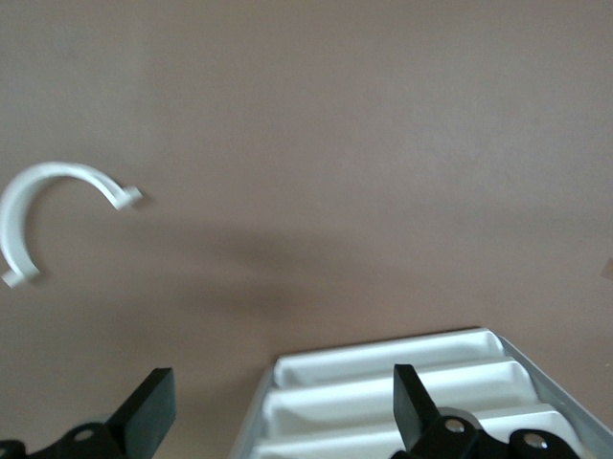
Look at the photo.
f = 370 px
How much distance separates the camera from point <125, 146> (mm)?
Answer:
About 439 mm
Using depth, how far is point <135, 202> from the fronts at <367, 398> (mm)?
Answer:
About 346 mm
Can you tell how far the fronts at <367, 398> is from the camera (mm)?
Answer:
About 374 mm
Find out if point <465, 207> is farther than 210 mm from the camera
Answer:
Yes
